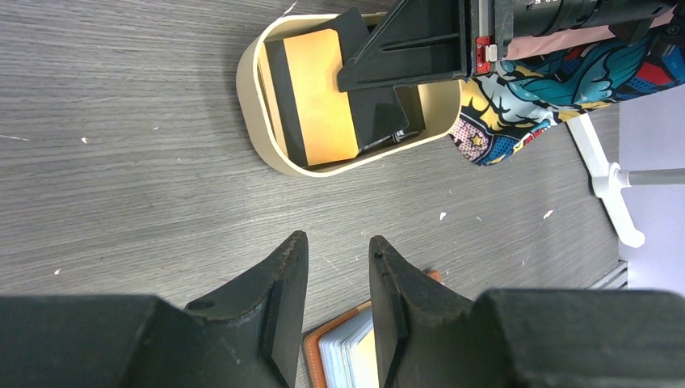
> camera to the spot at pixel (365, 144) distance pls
about 24.5 cm
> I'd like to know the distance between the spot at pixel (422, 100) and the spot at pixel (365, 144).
about 11.1 cm
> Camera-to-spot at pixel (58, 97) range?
about 18.3 cm
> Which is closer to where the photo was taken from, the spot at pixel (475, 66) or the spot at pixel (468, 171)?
the spot at pixel (475, 66)
